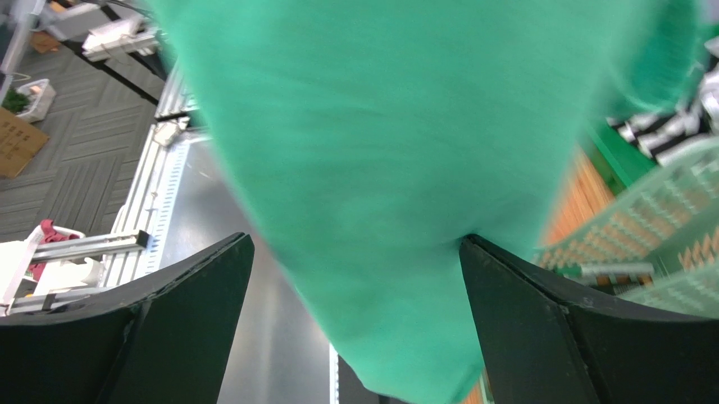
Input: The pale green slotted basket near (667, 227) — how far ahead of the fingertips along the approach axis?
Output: 0.137 metres
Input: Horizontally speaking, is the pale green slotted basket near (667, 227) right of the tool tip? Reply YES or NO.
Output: YES
